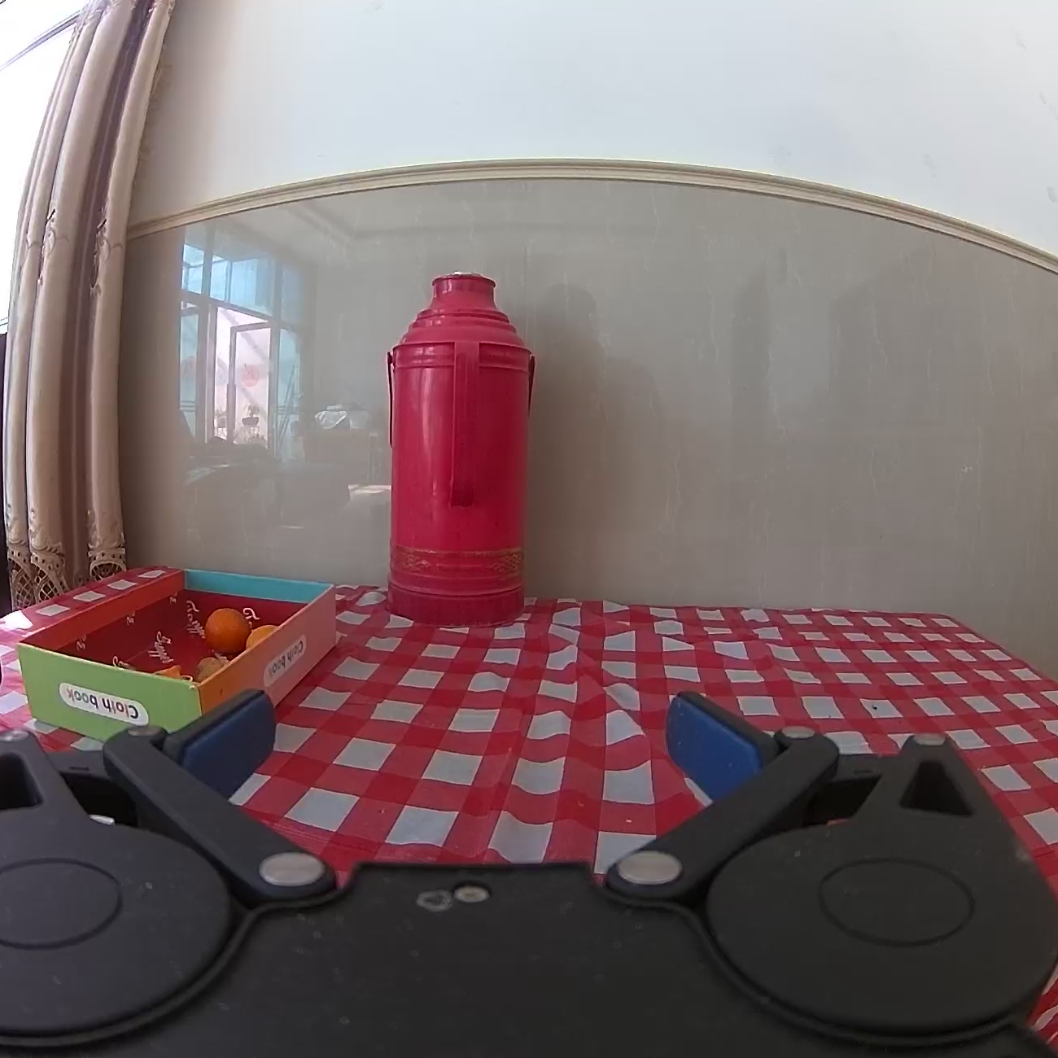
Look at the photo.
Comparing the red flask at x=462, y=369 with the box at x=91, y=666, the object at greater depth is the red flask.
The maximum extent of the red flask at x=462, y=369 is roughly 368 millimetres.
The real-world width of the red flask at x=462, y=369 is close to 138 millimetres.
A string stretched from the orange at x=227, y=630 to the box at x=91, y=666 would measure 178 millimetres.
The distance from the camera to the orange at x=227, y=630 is 496 millimetres.
